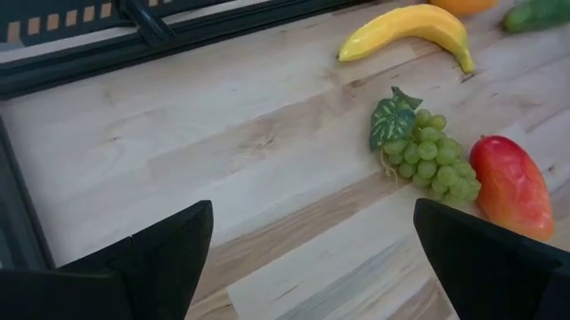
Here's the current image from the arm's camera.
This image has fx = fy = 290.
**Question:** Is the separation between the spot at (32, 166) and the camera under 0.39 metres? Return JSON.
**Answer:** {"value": true}

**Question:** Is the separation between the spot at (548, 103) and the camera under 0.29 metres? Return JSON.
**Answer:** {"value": false}

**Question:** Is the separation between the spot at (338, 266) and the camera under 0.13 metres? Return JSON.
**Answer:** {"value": false}

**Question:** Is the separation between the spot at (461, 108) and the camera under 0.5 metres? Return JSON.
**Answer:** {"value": true}

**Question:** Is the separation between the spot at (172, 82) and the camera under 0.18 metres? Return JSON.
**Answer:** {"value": false}

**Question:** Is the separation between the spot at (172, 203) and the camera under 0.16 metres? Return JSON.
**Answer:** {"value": false}

